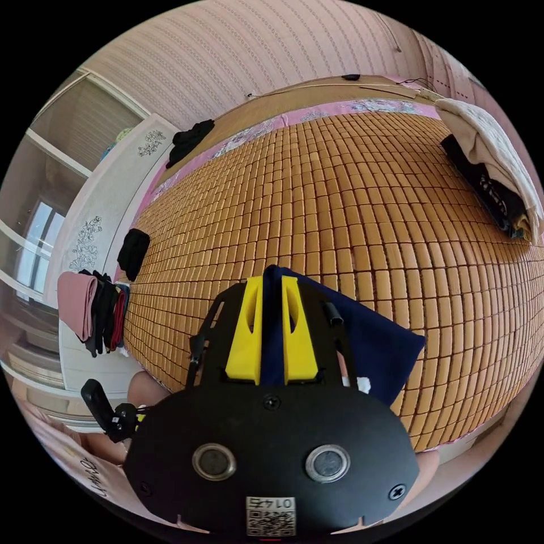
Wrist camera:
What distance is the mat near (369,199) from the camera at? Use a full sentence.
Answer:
The z-distance from the camera to the mat near (369,199) is 21.7 centimetres.
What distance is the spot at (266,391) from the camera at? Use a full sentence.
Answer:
The z-distance from the camera to the spot at (266,391) is 4.7 centimetres.
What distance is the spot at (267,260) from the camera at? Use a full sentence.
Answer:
The z-distance from the camera to the spot at (267,260) is 26.3 centimetres.
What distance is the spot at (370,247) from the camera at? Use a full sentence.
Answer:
The z-distance from the camera to the spot at (370,247) is 19.9 centimetres.
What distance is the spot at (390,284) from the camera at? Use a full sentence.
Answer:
The z-distance from the camera to the spot at (390,284) is 17.6 centimetres.
